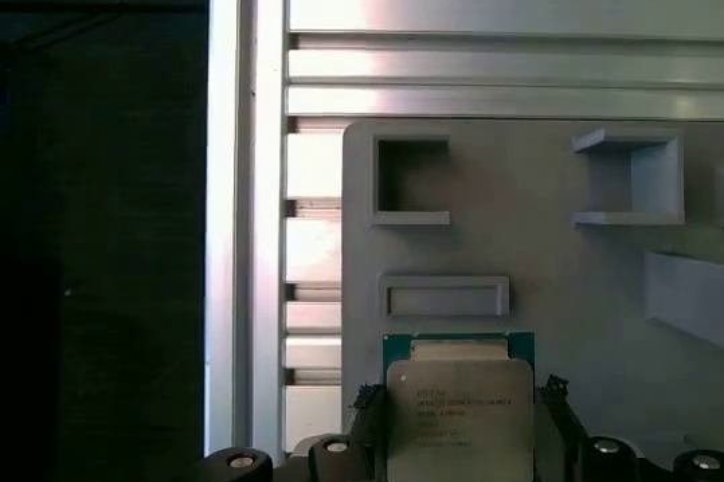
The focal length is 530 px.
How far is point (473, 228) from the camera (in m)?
0.245
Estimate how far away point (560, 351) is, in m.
0.245
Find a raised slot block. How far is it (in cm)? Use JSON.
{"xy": [446, 297], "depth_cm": 23.3}
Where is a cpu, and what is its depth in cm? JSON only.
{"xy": [458, 428], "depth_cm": 15.0}
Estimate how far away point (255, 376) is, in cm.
24.8
